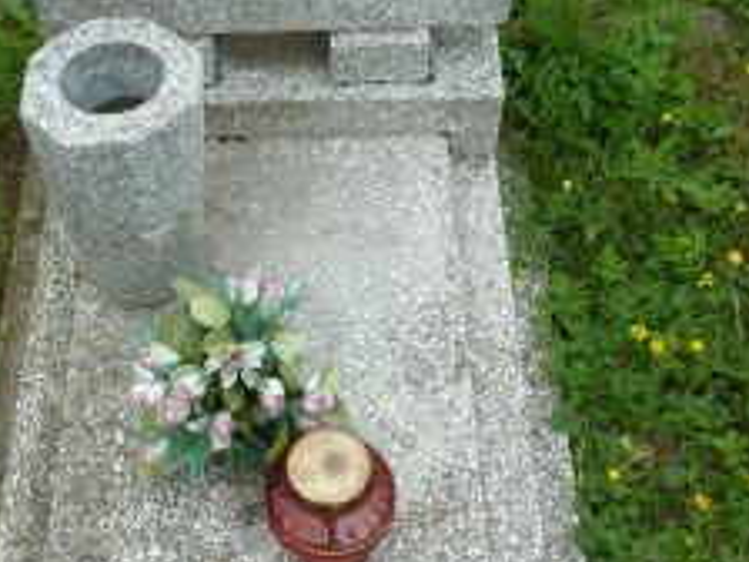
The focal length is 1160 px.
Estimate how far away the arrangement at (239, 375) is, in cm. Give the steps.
Edges: (130, 399), (342, 399)
Actual size ≈ 20.4 cm
Apparent size = 342 - 130 = 212 px
Depth = focal length * actual size / apparent size = 1160 * 20.4 / 212 = 111.6 cm
